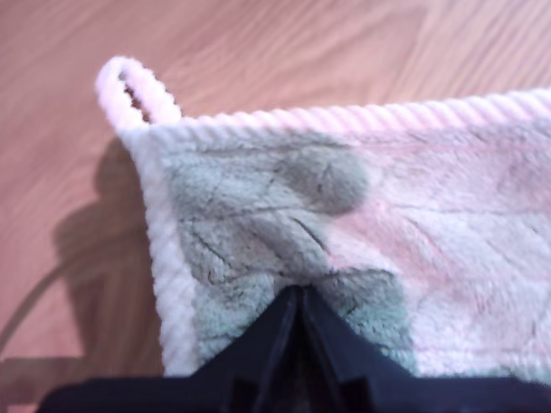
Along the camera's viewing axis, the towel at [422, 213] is 13.0 cm out.
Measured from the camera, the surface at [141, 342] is 13.6 cm away.
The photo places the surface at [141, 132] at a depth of 14.4 cm.
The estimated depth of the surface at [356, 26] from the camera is 15.9 cm.
